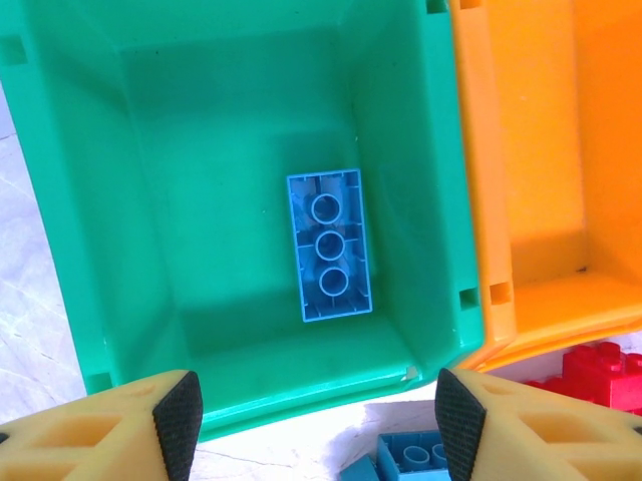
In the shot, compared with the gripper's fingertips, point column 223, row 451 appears lower.
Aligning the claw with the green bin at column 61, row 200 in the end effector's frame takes 7 cm to the left and 4 cm up.
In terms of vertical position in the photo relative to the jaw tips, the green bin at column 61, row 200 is further up.
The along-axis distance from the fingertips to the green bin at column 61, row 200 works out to 3 cm.
